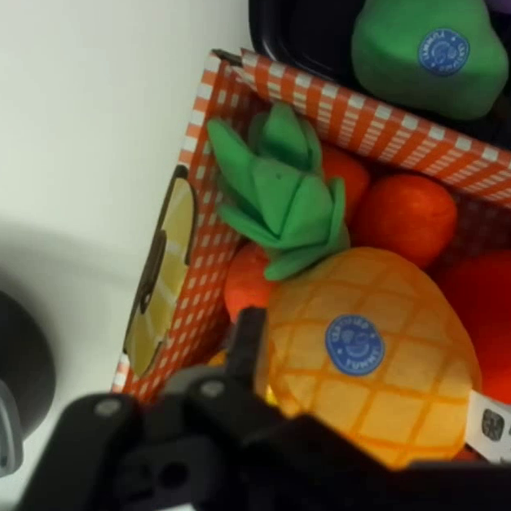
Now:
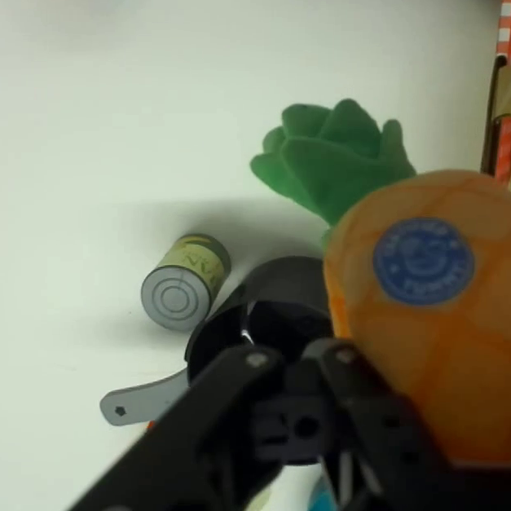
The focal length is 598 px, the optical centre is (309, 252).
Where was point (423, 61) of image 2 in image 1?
[174, 123]
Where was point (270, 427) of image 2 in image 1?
on the gripper
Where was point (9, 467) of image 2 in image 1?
out of view
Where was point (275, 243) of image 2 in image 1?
out of view
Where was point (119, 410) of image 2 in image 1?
out of view
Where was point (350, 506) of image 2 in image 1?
on the gripper
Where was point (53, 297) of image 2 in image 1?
out of view
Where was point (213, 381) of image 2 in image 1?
on the gripper
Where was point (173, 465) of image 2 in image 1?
on the gripper
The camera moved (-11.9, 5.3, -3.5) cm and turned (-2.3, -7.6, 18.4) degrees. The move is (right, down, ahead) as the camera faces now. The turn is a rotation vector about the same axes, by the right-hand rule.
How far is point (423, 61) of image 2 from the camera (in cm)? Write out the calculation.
Same point in image 1: (174, 123)
Lens distortion: small
With the camera's turn undone = (174, 123) rotated by (2.3, 7.6, -18.4) degrees = (217, 138)
Disparity in x = 217 - 423 = -206 px
Pixels from centre = 217 - 309 = -92 px
Depth = (focal length * move right - pixels from centre * move ahead) / disparity = (598 * (-11.9) - (-92) * (-3.5)) / (-206) = (-7116.2 - 322) / (-206) = -7438.2 / (-206) = 36.1 cm
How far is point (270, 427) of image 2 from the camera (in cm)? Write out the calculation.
Same point in image 1: it moves with the camera, so can't triangulate
Depth by eye ~ 10.7 cm
